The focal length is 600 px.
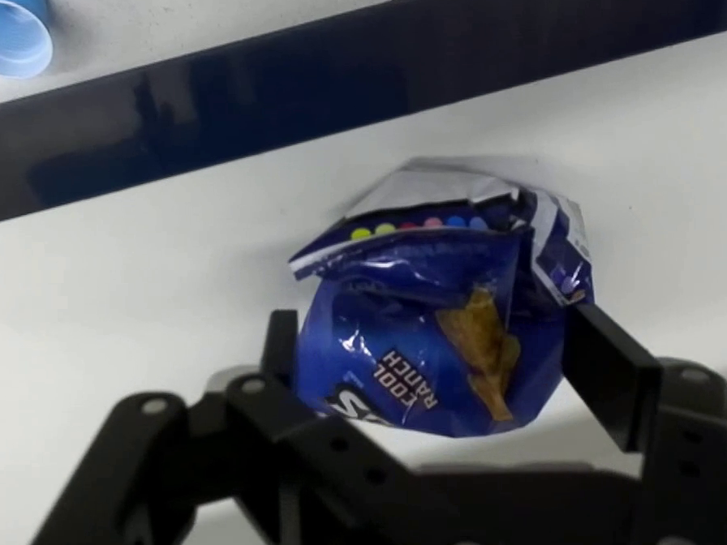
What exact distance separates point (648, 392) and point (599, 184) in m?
0.106

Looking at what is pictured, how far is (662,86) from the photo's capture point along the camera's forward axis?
193 millimetres

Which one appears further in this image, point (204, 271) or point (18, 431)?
point (18, 431)

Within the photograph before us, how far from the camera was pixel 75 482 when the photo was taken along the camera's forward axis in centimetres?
8.9

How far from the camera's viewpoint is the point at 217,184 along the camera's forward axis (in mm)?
173

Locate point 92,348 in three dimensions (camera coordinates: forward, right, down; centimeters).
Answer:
(20.6, -9.7, 2.7)

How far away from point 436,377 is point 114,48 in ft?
2.461

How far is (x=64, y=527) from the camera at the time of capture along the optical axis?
80 mm

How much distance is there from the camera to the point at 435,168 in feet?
0.620

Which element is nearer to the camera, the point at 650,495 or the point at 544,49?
the point at 650,495

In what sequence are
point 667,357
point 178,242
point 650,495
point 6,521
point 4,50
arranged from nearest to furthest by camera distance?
point 650,495, point 178,242, point 6,521, point 667,357, point 4,50

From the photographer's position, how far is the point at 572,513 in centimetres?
8.9

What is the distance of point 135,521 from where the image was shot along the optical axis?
8.3 cm

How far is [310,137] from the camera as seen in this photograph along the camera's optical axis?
172mm

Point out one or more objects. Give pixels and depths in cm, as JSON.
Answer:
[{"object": "blue snack packet", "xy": [439, 301], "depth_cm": 16.6}]

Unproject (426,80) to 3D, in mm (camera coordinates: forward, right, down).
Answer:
(186, 19, -59)

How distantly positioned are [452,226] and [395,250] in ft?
0.056

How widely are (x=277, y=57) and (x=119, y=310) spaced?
102mm
